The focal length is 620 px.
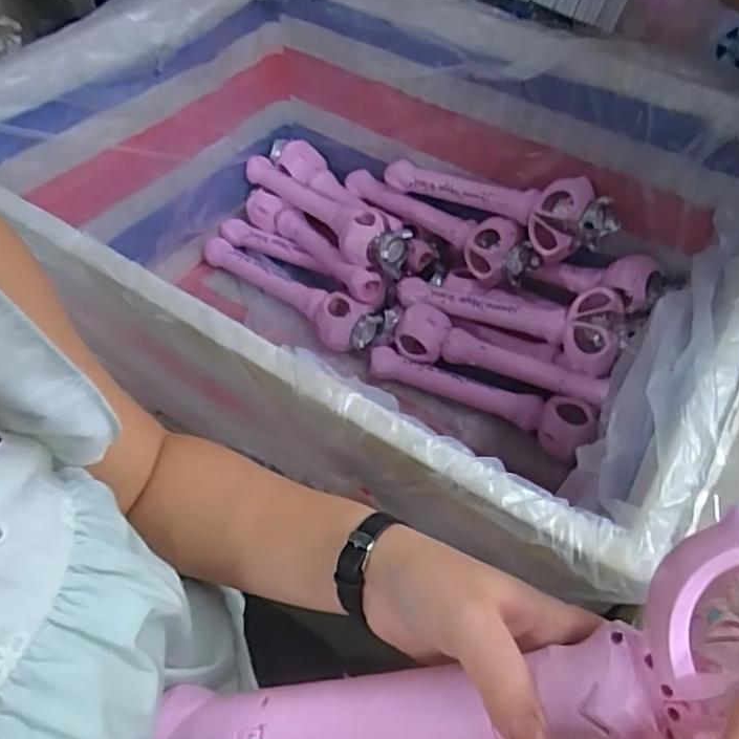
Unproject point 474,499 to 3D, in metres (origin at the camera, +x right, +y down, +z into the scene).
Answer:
(0.068, 0.084, 0.397)

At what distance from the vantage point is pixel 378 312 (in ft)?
3.06

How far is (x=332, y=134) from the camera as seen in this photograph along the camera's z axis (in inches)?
41.17

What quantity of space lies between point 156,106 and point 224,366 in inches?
20.93

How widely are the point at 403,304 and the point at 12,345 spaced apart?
779 millimetres

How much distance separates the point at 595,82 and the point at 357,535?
0.69 meters

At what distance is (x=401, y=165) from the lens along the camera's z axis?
98.3 centimetres

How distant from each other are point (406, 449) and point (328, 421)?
0.07 metres

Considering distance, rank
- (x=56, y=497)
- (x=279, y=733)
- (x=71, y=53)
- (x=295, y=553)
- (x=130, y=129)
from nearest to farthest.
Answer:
(x=56, y=497) → (x=279, y=733) → (x=295, y=553) → (x=71, y=53) → (x=130, y=129)

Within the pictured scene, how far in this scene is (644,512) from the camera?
1.254 feet

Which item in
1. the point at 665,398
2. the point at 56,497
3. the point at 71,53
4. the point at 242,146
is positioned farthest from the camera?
the point at 242,146

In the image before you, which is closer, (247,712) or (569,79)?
(247,712)

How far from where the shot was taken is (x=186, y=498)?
0.36 m

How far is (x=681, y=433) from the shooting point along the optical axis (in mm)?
410

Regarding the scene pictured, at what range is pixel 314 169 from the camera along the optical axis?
3.495 ft

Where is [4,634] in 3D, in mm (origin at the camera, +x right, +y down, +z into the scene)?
(-127, 93, 220)

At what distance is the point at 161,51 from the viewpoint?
801 mm

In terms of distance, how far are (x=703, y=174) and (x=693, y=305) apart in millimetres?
313

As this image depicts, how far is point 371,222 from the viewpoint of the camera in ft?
2.99

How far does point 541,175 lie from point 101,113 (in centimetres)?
58.4

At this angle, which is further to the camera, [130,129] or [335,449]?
[130,129]

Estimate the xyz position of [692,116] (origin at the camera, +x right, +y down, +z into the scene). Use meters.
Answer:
(0.377, -0.292, 0.721)

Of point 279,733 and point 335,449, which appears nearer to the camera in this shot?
point 279,733
